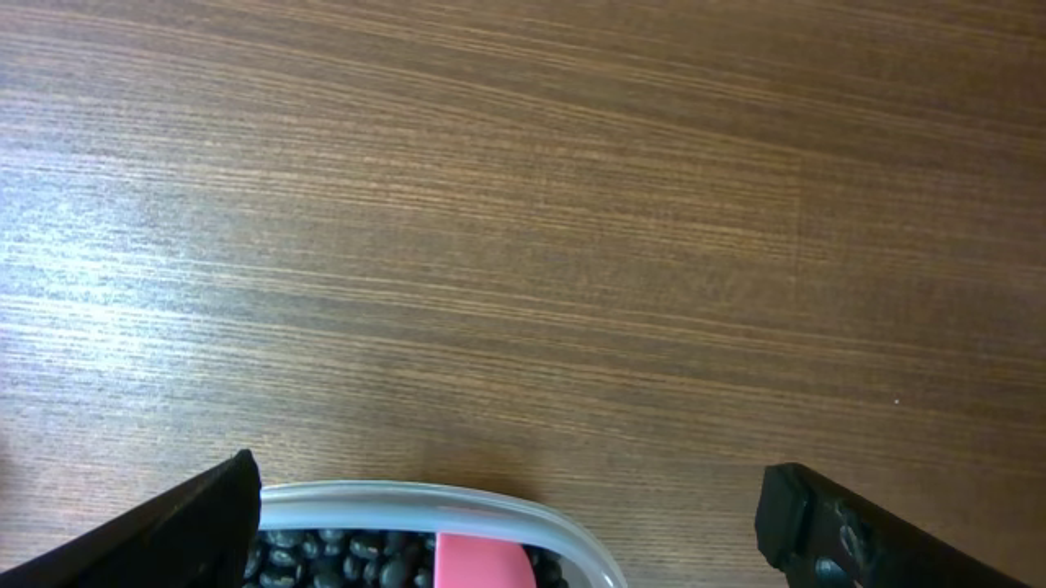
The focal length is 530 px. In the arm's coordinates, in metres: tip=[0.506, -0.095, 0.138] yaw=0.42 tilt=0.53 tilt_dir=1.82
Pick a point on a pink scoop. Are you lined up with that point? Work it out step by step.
Pink scoop: at (478, 562)
Where the gripper would land: (486, 399)
Offset right in the image ≈ -0.004 m
Offset up in the image ≈ -0.046 m
Image right, in the arm's axes = (cos(yaw), sin(yaw)) = (cos(0.42), sin(0.42)) = (0.913, 0.408)
Image up, in the arm's axes = (-sin(yaw), cos(yaw)) = (-0.408, 0.913)
Move = offset right · image right + offset up · image up = -0.004 · (0.913, 0.408) + (-0.046) · (-0.408, 0.913) = (0.015, -0.044) m
Target = tip + move = (0.506, -0.095) + (0.015, -0.044) = (0.521, -0.139) m
Length of the move = √(0.015² + (-0.044)²) = 0.046 m
Lined up (within 0.02 m)? 0.046 ≥ 0.02, so no
